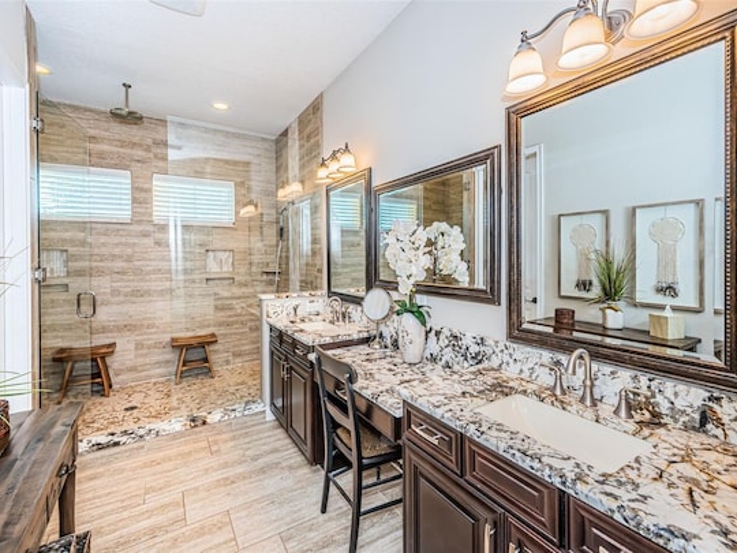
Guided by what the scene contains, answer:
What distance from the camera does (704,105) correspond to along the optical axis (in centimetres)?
105

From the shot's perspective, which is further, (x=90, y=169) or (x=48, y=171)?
(x=90, y=169)

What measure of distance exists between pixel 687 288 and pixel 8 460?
220 centimetres

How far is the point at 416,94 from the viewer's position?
7.08 ft

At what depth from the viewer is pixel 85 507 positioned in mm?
1983

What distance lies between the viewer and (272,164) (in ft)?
14.5

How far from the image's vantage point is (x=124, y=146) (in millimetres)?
3743

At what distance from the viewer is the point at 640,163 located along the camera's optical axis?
120cm

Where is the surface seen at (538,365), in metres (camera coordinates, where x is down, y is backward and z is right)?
(0.37, -1.48, 0.71)

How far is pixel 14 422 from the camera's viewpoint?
133 centimetres

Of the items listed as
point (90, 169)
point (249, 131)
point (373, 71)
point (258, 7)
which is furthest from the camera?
point (249, 131)

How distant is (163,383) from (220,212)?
6.75 feet

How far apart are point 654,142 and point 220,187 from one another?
3.93m

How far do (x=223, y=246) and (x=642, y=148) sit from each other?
391 cm

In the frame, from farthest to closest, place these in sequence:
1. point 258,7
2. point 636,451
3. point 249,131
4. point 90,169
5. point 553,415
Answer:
point 249,131 > point 90,169 > point 258,7 > point 553,415 > point 636,451

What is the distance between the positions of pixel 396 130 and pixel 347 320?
1.52m

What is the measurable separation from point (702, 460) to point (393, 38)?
8.54ft

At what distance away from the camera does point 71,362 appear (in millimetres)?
3178

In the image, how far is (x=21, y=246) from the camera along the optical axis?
2.07 metres

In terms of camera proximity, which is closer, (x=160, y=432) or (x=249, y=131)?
(x=160, y=432)

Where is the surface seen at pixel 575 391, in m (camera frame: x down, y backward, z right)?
(0.43, -1.33, 0.77)

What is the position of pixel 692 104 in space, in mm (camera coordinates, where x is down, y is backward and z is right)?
(-516, -1080, 968)

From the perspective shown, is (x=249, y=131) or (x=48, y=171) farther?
(x=249, y=131)
